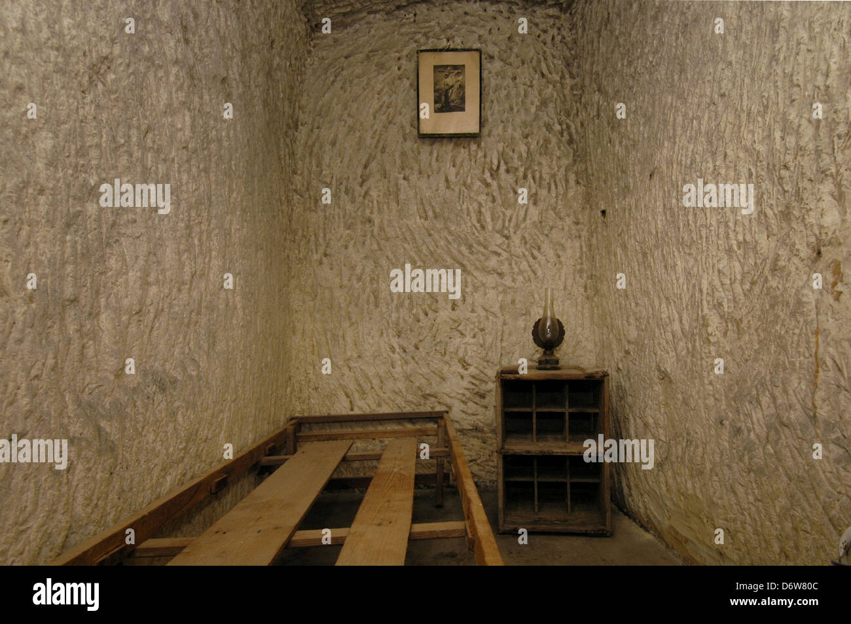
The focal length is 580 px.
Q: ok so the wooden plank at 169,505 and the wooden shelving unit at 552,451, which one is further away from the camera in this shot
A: I think the wooden shelving unit.
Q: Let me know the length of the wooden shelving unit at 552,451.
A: It comes to about 0.62 m.
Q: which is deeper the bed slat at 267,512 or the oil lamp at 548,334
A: The oil lamp, I'd say.
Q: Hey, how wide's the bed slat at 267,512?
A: 0.15 m
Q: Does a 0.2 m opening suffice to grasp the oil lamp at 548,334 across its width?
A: Yes
